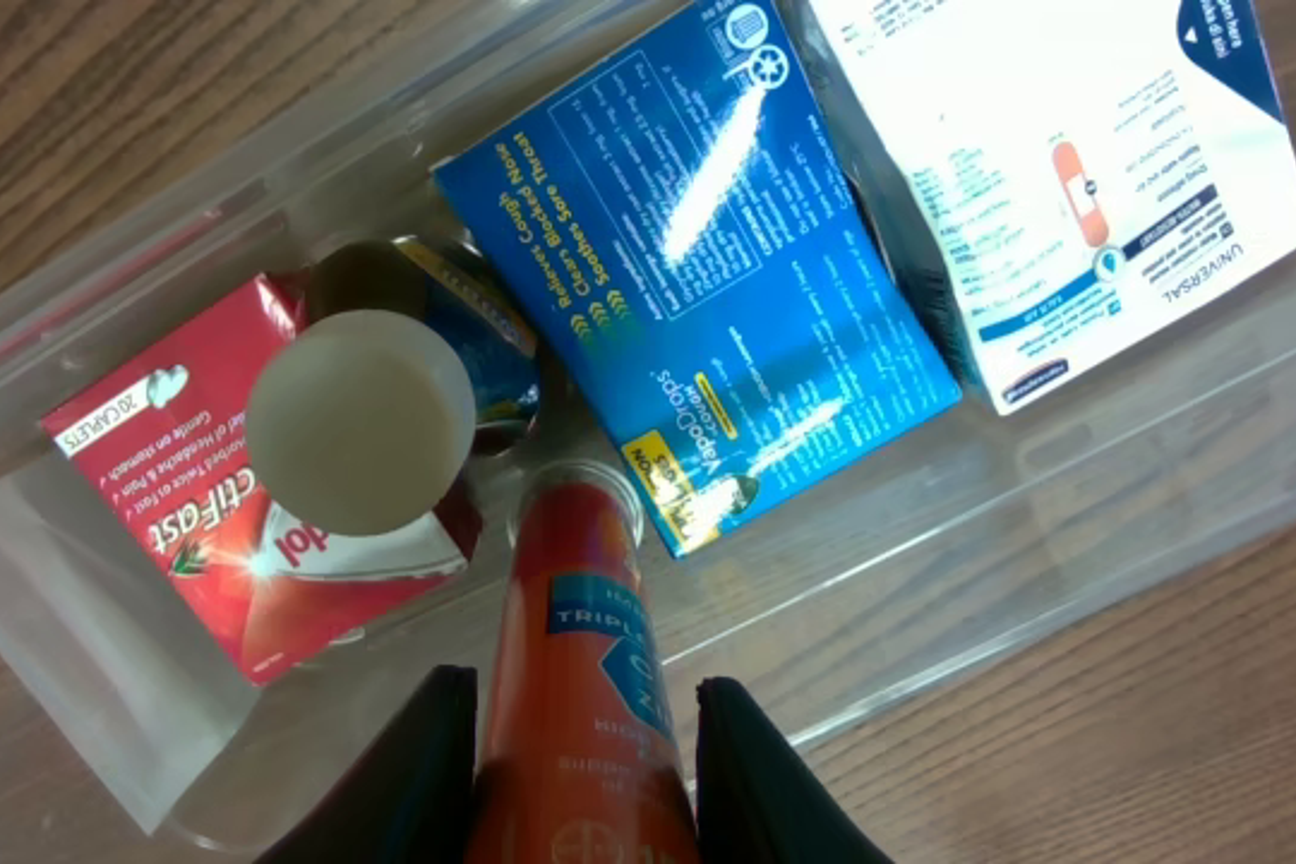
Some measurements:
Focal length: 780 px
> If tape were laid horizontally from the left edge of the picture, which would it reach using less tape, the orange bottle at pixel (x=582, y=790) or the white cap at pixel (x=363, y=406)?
the white cap
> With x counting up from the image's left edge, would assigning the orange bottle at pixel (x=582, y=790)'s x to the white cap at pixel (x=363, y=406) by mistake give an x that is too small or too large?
too large
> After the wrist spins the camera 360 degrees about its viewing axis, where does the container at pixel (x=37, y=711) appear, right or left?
left
